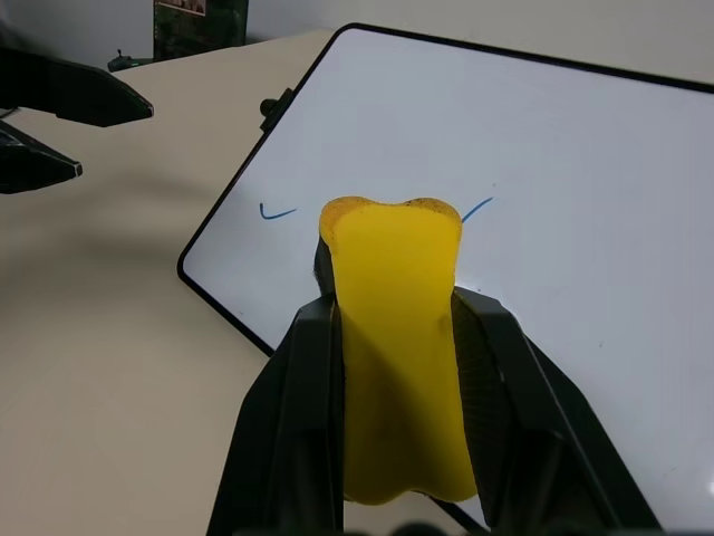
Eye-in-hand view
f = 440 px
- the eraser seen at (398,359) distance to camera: 90 mm
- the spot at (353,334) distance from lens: 90 mm
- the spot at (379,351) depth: 90 mm
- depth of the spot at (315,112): 274 mm
